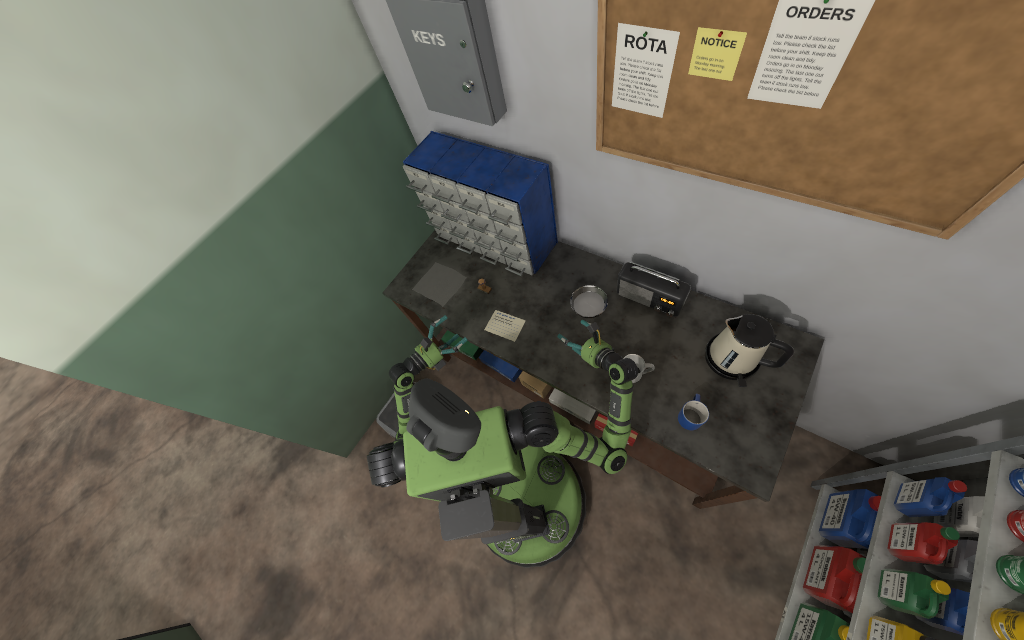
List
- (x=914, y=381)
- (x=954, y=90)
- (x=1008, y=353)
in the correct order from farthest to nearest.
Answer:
(x=914, y=381) > (x=1008, y=353) > (x=954, y=90)

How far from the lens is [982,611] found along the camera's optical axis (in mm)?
875

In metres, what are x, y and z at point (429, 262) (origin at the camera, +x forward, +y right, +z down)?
(1.881, -0.401, -0.280)

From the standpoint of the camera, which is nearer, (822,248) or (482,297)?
(822,248)

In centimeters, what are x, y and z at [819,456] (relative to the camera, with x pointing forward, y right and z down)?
(194.1, 154.3, 68.5)

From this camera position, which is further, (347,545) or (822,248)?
(347,545)

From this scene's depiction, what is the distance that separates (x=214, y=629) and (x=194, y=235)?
2170 millimetres

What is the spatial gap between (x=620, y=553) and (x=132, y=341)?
7.030 ft

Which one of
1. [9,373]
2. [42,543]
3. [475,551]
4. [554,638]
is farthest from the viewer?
[9,373]

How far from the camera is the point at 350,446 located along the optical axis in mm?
2362

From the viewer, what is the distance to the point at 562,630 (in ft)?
5.903

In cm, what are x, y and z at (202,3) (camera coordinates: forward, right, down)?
(103.0, -82.4, -84.3)

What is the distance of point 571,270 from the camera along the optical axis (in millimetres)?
1711

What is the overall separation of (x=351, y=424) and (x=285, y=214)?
1316 mm

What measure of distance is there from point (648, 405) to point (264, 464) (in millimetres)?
2402

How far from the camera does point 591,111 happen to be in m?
1.172

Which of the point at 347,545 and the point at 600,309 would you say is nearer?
the point at 600,309

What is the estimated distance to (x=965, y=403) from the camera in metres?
1.294

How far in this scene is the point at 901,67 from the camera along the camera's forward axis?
0.718m

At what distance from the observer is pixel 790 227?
1.122 m

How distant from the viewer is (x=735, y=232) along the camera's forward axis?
124.2cm

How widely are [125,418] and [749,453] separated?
12.879 ft

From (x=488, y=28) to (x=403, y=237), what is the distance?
3.615 feet
